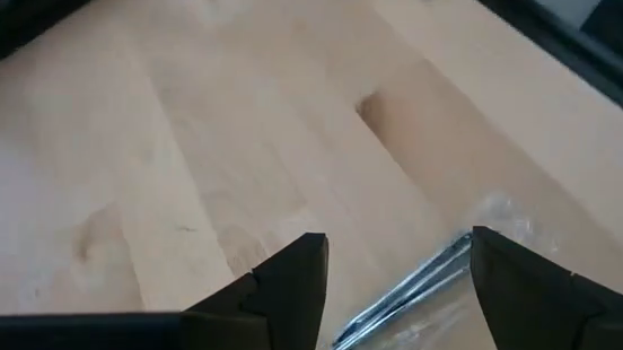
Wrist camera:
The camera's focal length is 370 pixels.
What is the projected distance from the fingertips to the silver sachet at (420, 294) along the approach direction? Approximately 25 mm.
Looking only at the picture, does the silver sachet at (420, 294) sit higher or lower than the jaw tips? The silver sachet at (420, 294) is lower in the picture.
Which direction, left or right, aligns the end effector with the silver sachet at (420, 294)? Right, as far as I can tell.
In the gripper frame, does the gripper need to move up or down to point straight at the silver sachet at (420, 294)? Shift down.
